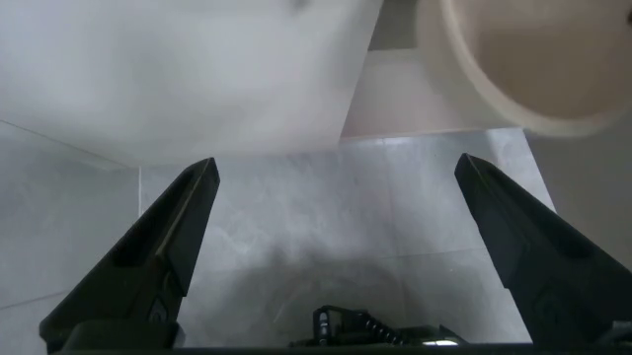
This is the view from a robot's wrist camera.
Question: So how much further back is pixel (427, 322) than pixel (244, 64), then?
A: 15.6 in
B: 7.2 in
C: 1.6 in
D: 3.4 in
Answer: A

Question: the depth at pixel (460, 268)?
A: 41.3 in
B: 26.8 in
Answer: B

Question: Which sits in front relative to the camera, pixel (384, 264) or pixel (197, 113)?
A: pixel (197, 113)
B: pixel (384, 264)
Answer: A

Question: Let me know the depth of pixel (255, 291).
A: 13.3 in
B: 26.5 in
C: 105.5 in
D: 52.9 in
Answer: B

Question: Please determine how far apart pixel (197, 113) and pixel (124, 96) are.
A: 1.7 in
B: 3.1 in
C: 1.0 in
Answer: B

